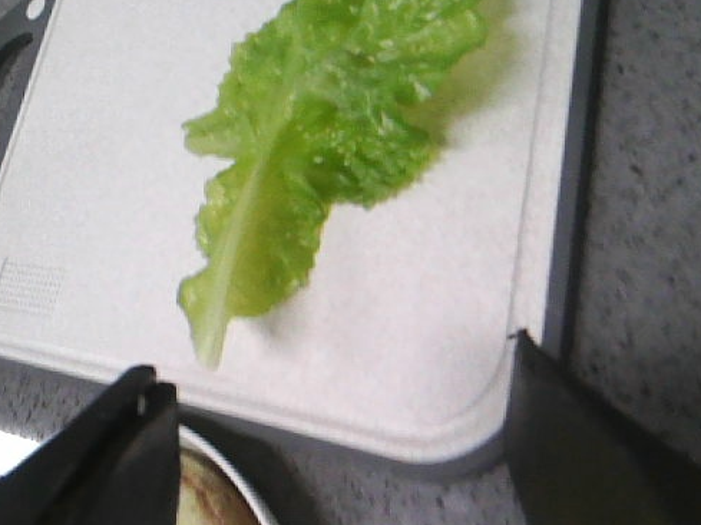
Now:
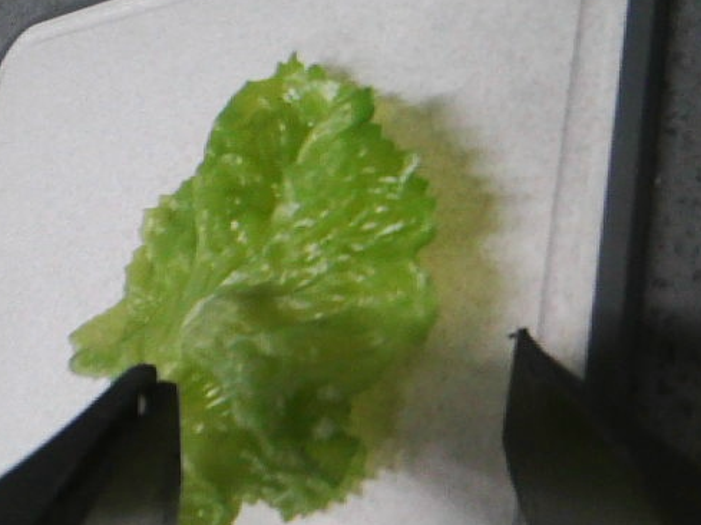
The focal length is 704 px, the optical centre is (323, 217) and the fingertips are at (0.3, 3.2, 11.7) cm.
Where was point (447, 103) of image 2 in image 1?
out of view
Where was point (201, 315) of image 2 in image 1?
[307, 79]
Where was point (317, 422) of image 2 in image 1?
[399, 123]
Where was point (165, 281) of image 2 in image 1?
[258, 86]
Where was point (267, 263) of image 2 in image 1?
[354, 43]
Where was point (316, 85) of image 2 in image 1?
out of view
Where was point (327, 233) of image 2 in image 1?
[404, 12]
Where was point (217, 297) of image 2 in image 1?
[319, 66]
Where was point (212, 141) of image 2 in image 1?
out of view
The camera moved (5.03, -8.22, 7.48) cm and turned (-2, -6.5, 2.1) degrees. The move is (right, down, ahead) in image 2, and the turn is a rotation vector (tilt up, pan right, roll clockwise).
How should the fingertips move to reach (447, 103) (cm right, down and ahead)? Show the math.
In image 1: out of view, so can't triangulate
Estimated depth ≈ 17.0 cm
Right of the camera = (x - centre x) * depth / focal length = (447 - 323) * 17.0 / 704 = 3.0 cm
Down from the camera = (y - centre y) * depth / focal length = (103 - 217) * 17.0 / 704 = -2.8 cm
Offset = (right, down, depth) - fingertips = (3.0, -2.8, 17.0) - (0.3, 3.2, 11.7) = (2.7, -6.0, 5.3) cm
Between the fingers? no
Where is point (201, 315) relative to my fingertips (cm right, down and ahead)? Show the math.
In image 1: (307, 79)
Lens distortion: small
Corrected for the turn = (307, 79) rotated by (2, 6.5, -2.1) degrees = (382, 52)
Shift in y = 52 - 315 = -263 px
Pixels from centre = 52 - 217 = -165 px
Depth = (focal length * move down - pixels from centre * move ahead) / shift = (704 * (-8.22) - (-165) * 7.48) / (-263) = (-5786.88 - (-1234.2)) / (-263) = -4552.68 / (-263) = 17.3 cm
Right of the camera = (x - centre x) * depth / focal length = (201 - 323) * 17.3 / 704 = -3.0 cm
Down from the camera = (y - centre y) * depth / focal length = (315 - 217) * 17.3 / 704 = 2.4 cm
Offset = (right, down, depth) - fingertips = (-3.0, 2.4, 17.3) - (0.3, 3.2, 11.7) = (-3.3, -0.8, 5.6) cm
Between the fingers? no
